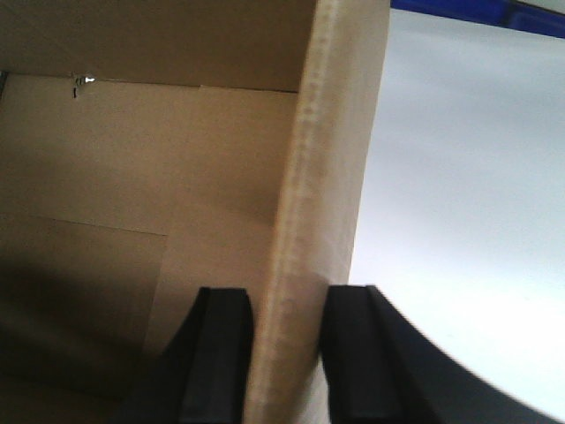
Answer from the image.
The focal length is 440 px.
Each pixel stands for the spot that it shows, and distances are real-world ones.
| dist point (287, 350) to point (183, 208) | 0.275 m. |
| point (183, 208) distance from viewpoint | 0.343 m. |
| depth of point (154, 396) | 0.074 m. |
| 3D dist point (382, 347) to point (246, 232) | 0.255 m. |
